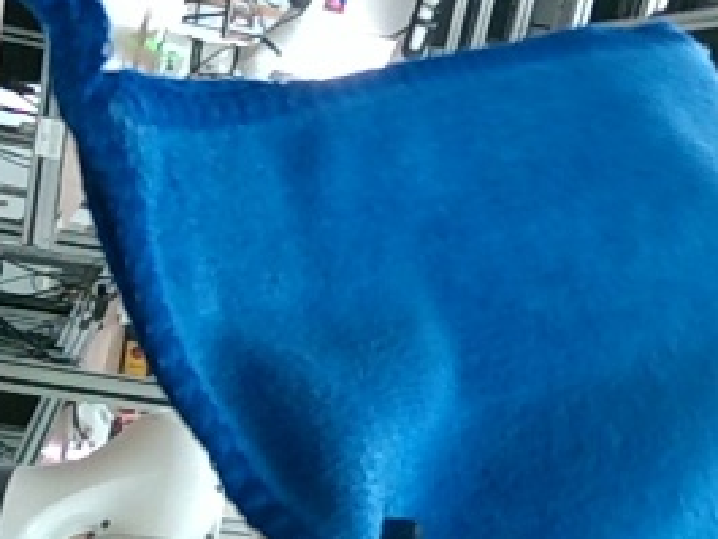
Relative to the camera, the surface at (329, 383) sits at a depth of 0.155 m.
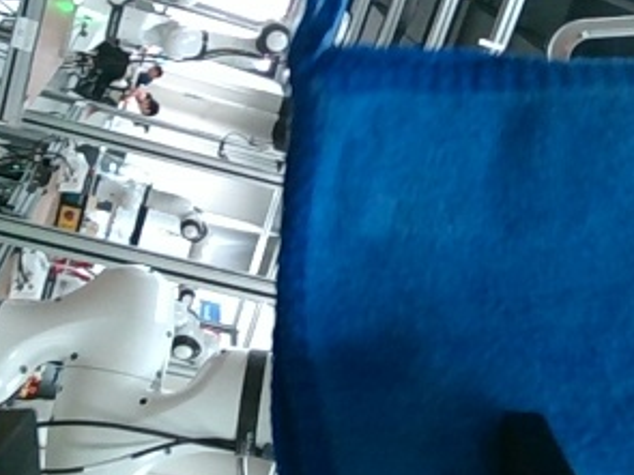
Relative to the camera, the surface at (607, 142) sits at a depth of 0.152 m.
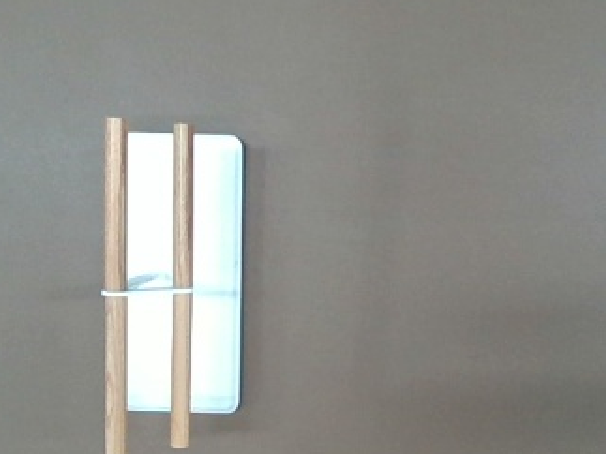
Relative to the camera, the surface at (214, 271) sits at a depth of 0.633 m.
